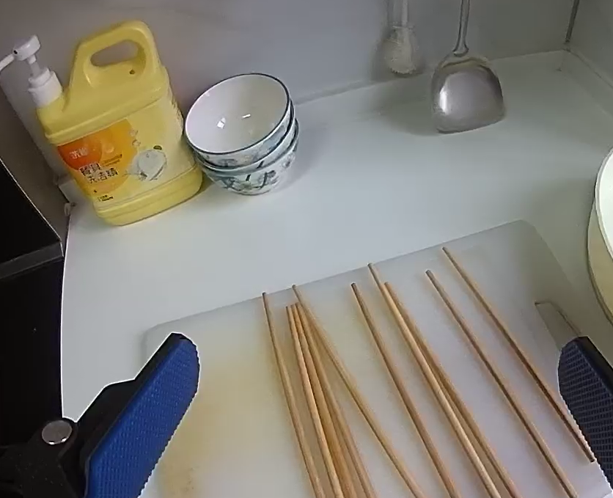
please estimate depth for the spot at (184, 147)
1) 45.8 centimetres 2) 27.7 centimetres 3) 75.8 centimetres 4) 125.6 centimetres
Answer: 1)
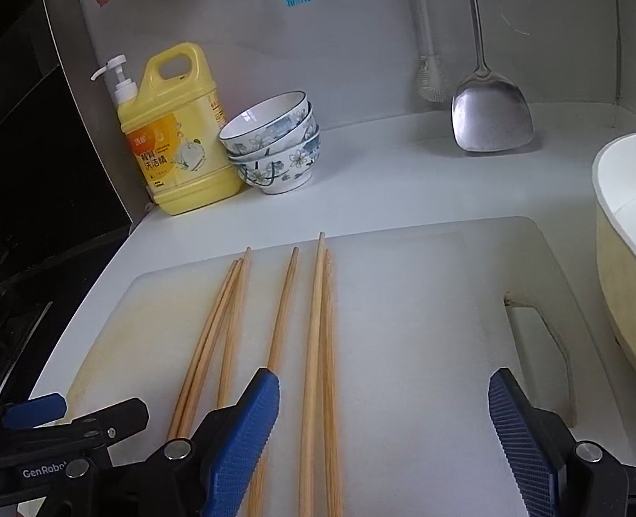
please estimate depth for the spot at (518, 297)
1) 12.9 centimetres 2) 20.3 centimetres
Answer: 2)
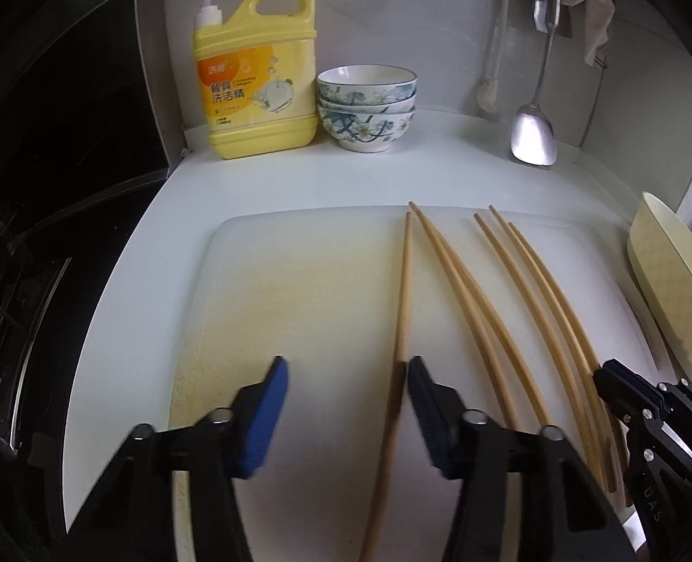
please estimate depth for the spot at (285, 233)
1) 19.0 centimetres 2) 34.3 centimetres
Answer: 1)
